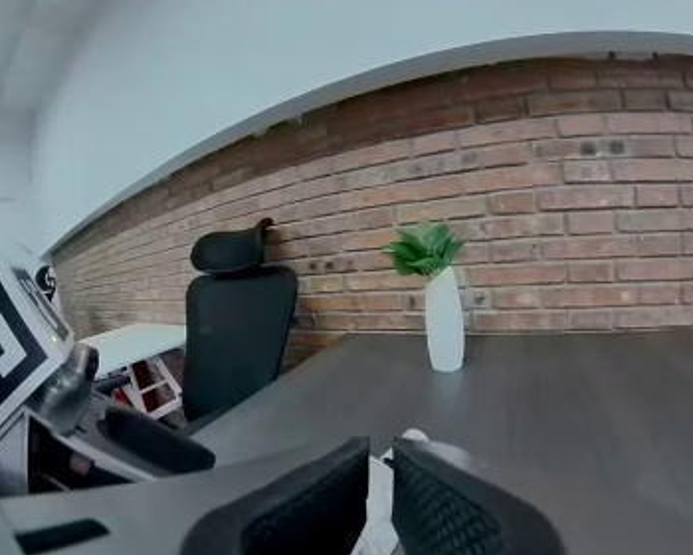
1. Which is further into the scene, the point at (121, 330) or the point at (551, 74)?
point at (121, 330)
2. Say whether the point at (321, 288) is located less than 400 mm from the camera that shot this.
Nope.
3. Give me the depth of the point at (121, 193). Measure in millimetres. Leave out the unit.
1294
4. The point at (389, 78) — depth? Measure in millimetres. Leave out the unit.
660
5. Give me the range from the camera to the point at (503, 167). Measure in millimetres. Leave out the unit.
641
